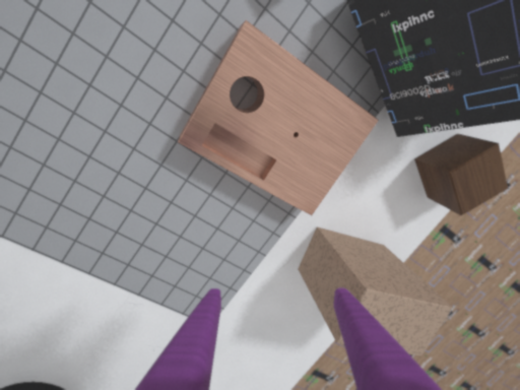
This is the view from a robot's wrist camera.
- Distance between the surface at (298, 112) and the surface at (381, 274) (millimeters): 140
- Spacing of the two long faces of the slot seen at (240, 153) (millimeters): 19
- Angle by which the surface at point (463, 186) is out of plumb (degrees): 90
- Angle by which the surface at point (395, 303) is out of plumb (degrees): 90
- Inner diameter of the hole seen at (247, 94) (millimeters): 24
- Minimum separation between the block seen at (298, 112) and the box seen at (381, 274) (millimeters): 29
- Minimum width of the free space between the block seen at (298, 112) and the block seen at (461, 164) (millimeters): 69
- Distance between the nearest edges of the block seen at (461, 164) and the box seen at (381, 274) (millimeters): 62
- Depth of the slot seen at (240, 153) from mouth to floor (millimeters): 10
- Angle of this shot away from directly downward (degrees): 24
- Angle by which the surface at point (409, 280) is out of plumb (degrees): 0
